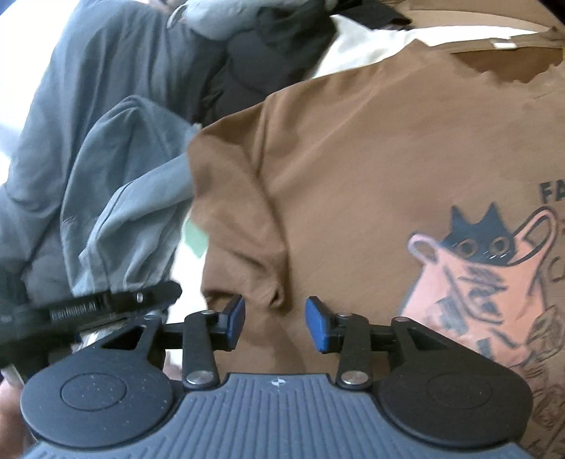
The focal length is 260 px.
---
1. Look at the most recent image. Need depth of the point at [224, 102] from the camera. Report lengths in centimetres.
about 33.4 cm
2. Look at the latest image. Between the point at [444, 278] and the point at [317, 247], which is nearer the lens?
the point at [444, 278]
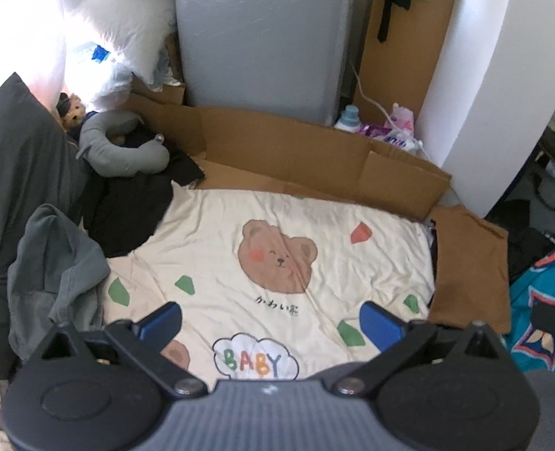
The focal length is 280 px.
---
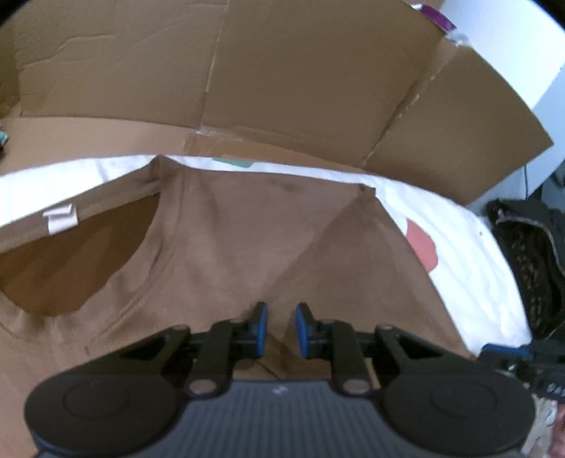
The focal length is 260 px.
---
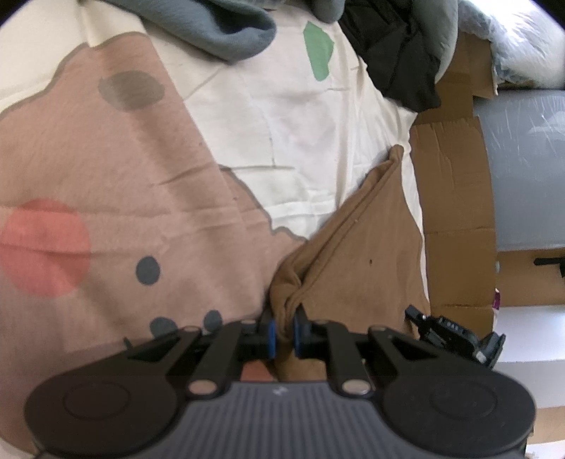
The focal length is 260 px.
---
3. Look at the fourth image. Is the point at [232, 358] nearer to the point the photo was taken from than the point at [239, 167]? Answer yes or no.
yes
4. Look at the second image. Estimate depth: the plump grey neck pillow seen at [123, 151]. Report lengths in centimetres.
about 58.0 cm
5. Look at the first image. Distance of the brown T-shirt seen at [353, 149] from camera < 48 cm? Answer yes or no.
yes
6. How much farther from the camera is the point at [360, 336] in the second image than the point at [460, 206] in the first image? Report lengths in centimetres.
39.9 cm
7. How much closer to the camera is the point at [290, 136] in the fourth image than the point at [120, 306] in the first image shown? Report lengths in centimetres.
2.5 cm
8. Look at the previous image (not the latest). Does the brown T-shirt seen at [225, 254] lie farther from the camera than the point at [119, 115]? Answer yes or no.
no
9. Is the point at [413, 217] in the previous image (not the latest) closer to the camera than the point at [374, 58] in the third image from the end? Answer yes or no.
yes
